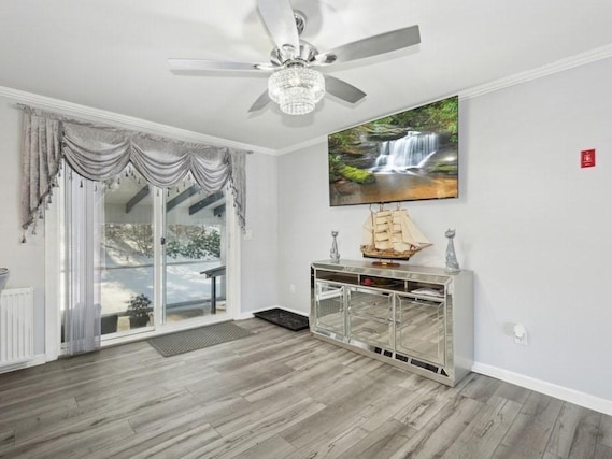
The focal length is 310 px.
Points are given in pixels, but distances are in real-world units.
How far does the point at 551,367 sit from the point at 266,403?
215 cm

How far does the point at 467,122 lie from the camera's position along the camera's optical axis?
9.16 ft

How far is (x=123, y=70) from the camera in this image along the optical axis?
2.45 metres

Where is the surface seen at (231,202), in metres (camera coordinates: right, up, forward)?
(-1.03, 0.37, 4.36)

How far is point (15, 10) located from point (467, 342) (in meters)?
3.81

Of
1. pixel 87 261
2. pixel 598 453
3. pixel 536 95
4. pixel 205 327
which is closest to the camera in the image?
pixel 598 453

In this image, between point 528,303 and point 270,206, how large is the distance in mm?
3391

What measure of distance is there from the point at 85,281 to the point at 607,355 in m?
4.41

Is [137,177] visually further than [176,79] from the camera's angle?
Yes

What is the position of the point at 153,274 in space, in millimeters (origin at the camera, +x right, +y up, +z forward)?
(-1810, -534, 3749)

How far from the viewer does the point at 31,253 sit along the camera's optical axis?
293cm

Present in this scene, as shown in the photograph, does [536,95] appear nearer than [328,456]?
No

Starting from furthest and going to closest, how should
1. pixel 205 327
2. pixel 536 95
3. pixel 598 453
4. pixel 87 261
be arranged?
pixel 205 327 > pixel 87 261 > pixel 536 95 > pixel 598 453

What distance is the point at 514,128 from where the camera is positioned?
2.54 m

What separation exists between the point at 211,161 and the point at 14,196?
1909 millimetres

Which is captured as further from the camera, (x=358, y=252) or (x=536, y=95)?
(x=358, y=252)

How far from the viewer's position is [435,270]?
281 cm

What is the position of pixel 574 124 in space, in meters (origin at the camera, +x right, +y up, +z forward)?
(1.96, 0.77, 2.26)

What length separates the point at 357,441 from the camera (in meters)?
1.88

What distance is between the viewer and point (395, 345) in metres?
2.85

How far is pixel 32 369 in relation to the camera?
2.84m

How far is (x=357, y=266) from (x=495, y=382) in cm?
150

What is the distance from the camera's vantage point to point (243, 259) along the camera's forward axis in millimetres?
4449
